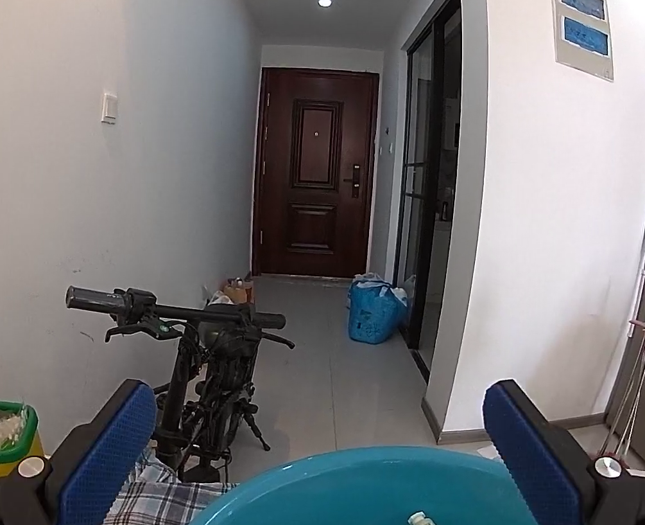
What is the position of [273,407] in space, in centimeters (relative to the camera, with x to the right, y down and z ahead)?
(-23.8, 69.9, 180.8)

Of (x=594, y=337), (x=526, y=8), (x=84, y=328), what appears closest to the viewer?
(x=84, y=328)

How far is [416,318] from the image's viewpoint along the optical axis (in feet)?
8.29

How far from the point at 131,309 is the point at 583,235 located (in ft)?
5.29

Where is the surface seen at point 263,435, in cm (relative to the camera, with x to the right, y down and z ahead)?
(-25.7, 75.0, 159.0)

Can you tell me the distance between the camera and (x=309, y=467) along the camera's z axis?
0.31m

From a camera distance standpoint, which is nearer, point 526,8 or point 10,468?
point 10,468

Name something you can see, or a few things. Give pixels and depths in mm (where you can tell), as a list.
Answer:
- dark door (316, 171): 3971 mm
- black bike (206, 380)

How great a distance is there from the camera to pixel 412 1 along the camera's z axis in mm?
2342

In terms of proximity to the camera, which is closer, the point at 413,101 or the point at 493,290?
the point at 493,290

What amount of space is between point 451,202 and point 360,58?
2306 millimetres

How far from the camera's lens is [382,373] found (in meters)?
2.23

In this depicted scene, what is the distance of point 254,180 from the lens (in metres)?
3.97

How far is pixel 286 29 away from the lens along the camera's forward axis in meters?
3.24

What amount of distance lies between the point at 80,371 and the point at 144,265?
56.4 cm

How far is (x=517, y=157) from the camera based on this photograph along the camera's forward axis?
131.7cm

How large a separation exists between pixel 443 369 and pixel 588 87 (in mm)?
1389

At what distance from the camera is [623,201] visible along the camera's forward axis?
1.34 m
